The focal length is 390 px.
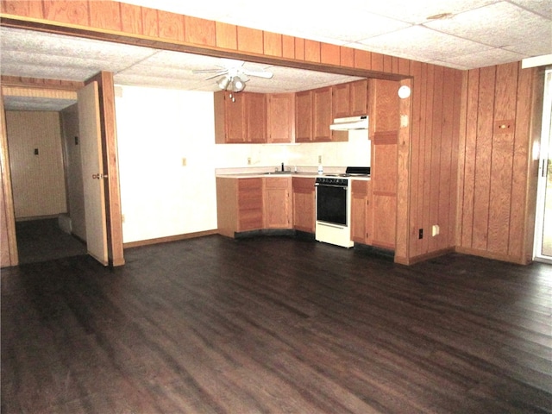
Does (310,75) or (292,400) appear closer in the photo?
(292,400)

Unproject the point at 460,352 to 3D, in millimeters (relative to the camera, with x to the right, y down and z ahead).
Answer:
(1265, 998, 2697)

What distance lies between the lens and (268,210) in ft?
21.3

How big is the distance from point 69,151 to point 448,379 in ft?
21.7

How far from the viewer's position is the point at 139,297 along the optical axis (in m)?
3.84

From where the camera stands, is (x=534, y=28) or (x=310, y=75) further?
(x=310, y=75)

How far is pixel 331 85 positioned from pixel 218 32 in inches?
129

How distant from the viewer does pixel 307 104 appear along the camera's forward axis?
6402 millimetres

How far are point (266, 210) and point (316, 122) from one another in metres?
1.65

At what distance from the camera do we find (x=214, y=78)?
5.26 m

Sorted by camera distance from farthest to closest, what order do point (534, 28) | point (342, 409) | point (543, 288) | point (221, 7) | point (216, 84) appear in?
1. point (216, 84)
2. point (543, 288)
3. point (534, 28)
4. point (221, 7)
5. point (342, 409)

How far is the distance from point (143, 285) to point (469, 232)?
4149mm

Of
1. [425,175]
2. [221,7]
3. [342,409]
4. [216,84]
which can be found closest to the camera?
[342,409]

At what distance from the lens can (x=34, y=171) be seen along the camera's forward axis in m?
8.37

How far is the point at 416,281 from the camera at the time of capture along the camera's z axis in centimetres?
419

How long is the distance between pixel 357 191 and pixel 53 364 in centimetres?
404

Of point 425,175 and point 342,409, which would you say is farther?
point 425,175

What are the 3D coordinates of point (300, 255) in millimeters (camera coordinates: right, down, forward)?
(331, 657, 5293)

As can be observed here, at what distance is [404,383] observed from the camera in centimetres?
234

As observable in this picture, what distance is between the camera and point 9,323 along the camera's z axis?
3285 millimetres

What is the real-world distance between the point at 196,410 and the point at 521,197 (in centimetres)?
439

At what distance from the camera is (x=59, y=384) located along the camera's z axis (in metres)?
2.40

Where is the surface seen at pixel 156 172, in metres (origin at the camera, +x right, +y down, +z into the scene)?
(-1.85, -0.53, 6.09)
